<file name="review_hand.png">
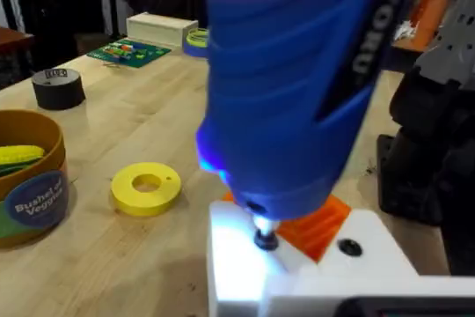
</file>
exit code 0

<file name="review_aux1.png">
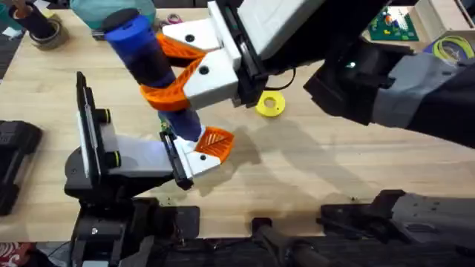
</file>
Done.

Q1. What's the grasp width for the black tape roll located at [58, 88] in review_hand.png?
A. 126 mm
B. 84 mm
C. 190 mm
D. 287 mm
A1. B

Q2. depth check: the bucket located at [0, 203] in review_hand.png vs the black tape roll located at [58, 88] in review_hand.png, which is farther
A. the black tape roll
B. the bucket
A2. A

